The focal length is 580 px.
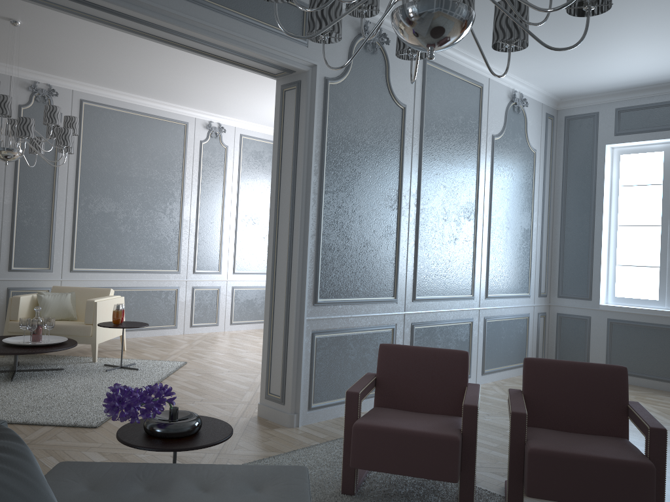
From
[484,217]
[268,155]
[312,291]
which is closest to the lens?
[312,291]

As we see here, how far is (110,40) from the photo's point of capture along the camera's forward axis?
189 inches

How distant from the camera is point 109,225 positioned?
6.41 meters

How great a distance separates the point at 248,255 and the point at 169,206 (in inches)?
51.2

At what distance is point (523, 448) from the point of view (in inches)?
92.0

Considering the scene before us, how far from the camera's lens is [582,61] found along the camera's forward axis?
15.5ft

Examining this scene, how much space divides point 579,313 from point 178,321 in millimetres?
4503

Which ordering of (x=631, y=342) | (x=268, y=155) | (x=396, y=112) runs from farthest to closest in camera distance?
(x=268, y=155) → (x=631, y=342) → (x=396, y=112)

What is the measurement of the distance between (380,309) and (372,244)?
47 centimetres

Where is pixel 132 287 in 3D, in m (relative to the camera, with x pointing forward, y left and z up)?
(6.60, 2.30, -0.54)

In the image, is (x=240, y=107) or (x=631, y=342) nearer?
(x=631, y=342)

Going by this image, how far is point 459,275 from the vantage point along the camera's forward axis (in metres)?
4.77

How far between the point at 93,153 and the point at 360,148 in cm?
367

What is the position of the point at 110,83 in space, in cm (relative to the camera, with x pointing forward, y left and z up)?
(611, 237, 165)

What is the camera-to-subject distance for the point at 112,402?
5.99ft

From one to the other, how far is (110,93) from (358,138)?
3.73 meters

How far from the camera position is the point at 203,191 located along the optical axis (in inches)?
285

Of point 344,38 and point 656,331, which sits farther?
point 656,331

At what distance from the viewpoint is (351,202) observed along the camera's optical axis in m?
3.85

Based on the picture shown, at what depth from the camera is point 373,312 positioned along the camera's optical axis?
13.2ft

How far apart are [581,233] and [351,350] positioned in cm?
309

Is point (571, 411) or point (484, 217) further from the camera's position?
point (484, 217)

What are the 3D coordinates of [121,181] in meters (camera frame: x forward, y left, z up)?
(6.49, 2.39, 0.67)
